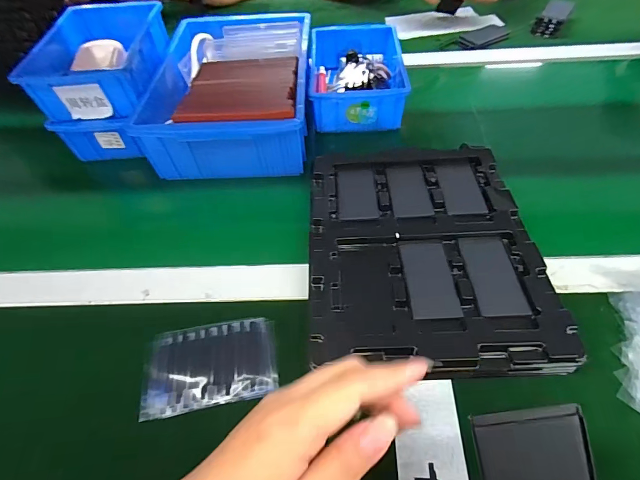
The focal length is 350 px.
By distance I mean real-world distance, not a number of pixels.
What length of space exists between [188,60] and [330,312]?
1.479 feet

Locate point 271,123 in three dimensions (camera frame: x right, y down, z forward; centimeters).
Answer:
(-5.6, -13.6, 41.7)

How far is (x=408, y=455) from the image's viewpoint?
25.7 centimetres

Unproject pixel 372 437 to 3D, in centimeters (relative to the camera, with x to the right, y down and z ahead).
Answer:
(2.4, 9.0, 15.5)

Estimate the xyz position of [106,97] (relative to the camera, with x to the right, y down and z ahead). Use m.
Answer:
(-0.258, -0.172, 0.437)

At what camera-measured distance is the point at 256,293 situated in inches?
14.05

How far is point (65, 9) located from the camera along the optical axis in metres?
0.519

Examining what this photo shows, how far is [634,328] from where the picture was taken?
0.998 feet

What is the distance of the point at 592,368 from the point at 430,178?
24.0 cm

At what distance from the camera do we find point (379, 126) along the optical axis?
1.652 feet

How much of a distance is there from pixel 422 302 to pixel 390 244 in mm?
69

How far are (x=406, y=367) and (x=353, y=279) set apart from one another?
6.28 inches

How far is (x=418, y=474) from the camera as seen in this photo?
0.249m

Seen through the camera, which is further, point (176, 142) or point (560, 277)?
point (176, 142)

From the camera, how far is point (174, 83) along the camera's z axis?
1.716 ft

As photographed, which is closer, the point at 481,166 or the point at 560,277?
the point at 560,277

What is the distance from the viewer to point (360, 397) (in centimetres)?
15.9

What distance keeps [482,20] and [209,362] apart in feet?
2.590

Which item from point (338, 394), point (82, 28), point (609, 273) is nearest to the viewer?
point (338, 394)

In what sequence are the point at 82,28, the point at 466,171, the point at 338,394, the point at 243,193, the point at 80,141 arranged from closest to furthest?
the point at 338,394 → the point at 466,171 → the point at 80,141 → the point at 82,28 → the point at 243,193

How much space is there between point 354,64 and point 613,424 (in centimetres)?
53.5

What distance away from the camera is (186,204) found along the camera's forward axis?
104.6cm
